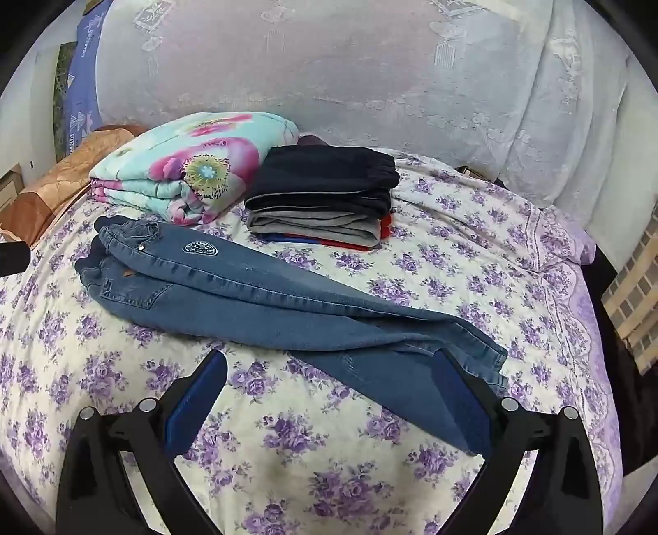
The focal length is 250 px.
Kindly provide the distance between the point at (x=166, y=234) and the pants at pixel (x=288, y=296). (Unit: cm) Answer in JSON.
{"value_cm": 22.0}
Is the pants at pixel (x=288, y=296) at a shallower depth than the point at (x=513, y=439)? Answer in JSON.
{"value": false}
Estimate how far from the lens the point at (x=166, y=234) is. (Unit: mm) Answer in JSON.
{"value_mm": 320}
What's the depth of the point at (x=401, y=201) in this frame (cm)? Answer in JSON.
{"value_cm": 56.7}
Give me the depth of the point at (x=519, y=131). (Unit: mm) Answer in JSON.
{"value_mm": 439}
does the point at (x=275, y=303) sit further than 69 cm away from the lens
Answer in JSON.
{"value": false}
